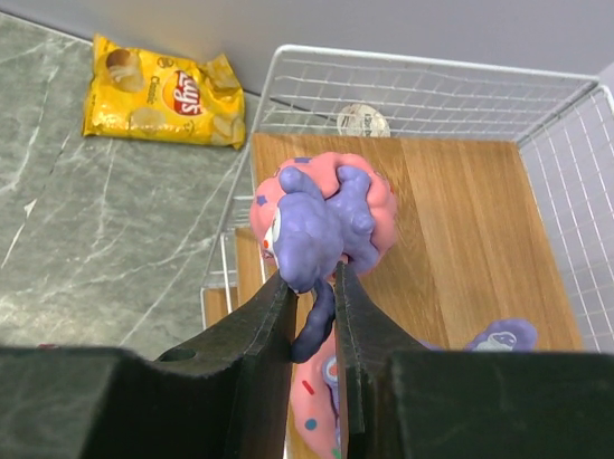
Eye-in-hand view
> What distance is the spot at pixel [12, 108] from the camera at (cm)? Format: JSON
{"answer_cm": 64.3}
> What distance is the spot at pixel [57, 203] from the camera at (cm)? Format: JSON
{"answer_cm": 61.4}
> What distance is the spot at pixel [262, 36] from the camera at (cm)? Format: JSON
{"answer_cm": 64.1}
